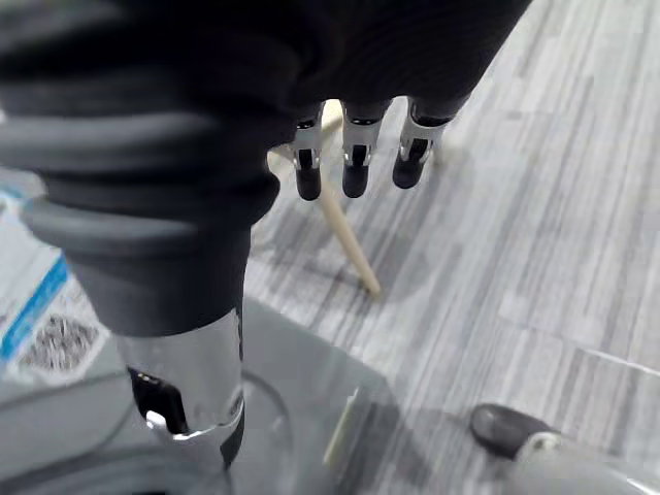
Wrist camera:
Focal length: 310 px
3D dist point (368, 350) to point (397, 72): 0.571 m
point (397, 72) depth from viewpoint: 0.063 m
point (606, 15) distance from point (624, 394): 0.849 m
